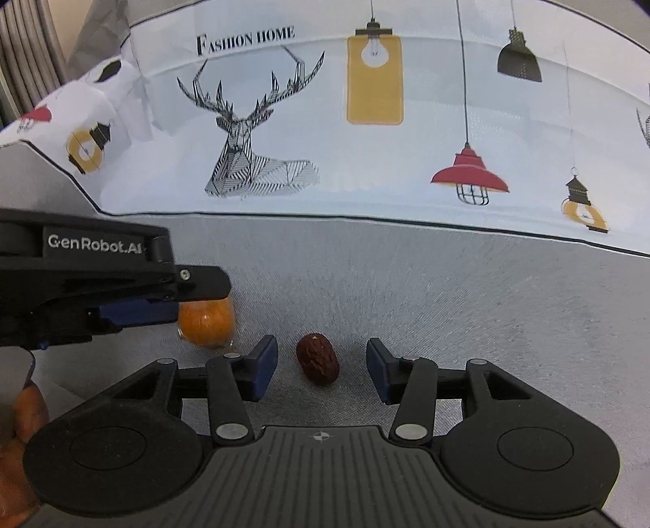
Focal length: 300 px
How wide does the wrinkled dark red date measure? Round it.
2 centimetres
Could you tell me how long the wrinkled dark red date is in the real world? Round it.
3 centimetres
